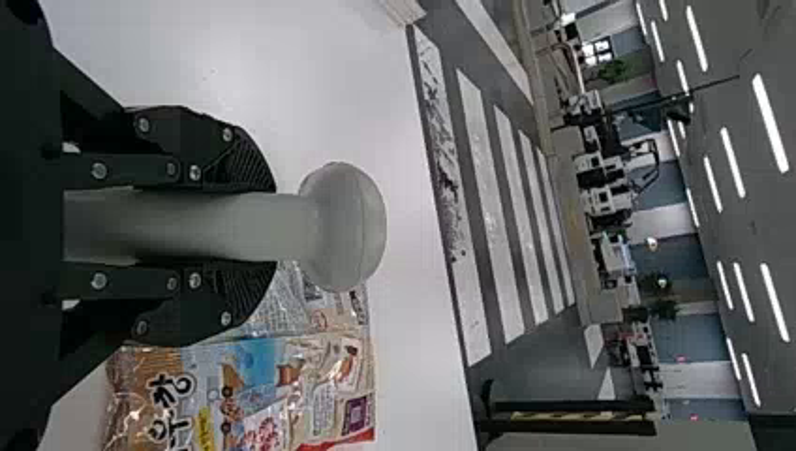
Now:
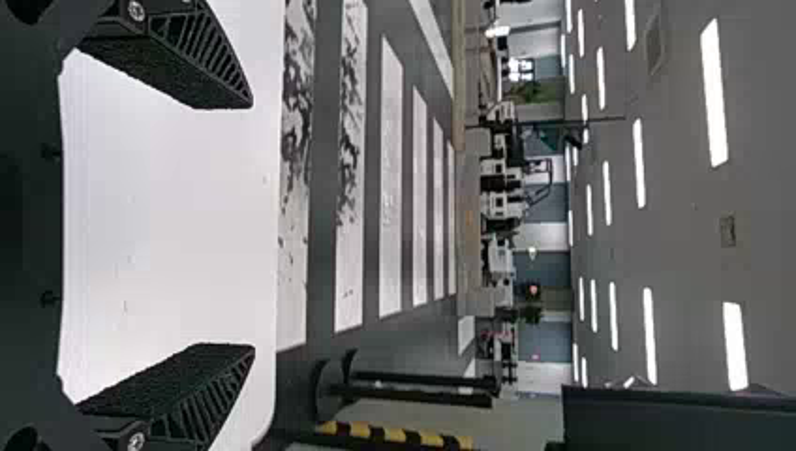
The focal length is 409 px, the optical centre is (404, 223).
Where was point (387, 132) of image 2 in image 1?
[478, 158]
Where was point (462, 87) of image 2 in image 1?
[540, 90]
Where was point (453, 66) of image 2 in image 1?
[526, 72]
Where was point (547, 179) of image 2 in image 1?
[652, 160]
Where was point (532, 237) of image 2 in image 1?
[647, 226]
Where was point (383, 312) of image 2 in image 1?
[509, 337]
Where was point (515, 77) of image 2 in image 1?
[592, 62]
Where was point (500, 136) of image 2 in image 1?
[590, 128]
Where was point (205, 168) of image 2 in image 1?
[404, 294]
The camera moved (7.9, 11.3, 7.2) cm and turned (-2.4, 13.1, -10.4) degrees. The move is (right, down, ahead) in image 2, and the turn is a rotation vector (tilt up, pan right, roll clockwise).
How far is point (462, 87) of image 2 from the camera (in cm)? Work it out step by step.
Same point in image 1: (540, 90)
Lens distortion: small
Without the rotation = (540, 90) rotated by (2.4, -13.1, 10.4) degrees = (465, 96)
Parallax in y = 96 - 87 = 9 px, too small to triangulate
Depth: about 671.2 cm
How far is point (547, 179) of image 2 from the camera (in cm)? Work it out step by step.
Same point in image 1: (652, 160)
Lens distortion: small
Without the rotation = (652, 160) rotated by (2.4, -13.1, 10.4) degrees = (547, 183)
Parallax in y = 183 - 179 = 4 px, too small to triangulate
Depth: about 1207.9 cm
